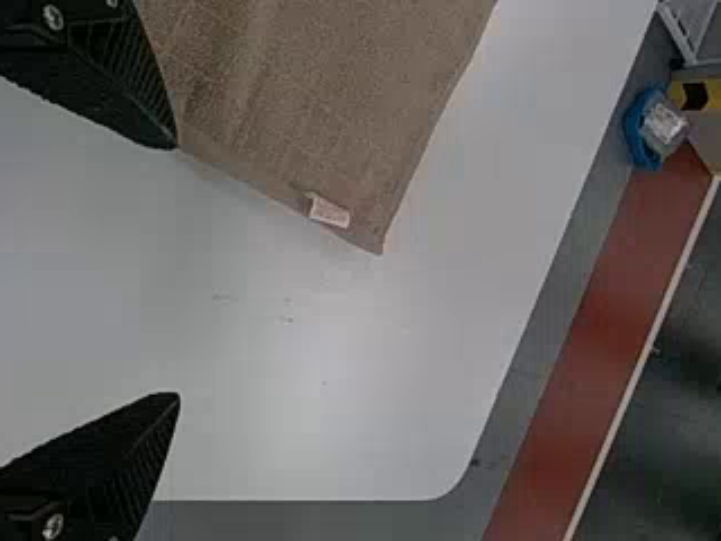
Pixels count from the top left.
Checking the spot at (677, 172) against the small white tag seen at (327, 210), the one with less depth is the small white tag seen at (327, 210).
The scene depth at the spot at (717, 391) is 370 cm.
From the lens, the spot at (242, 309) is about 31 cm away.
The camera's distance to the spot at (652, 50) comes out to 194 cm.
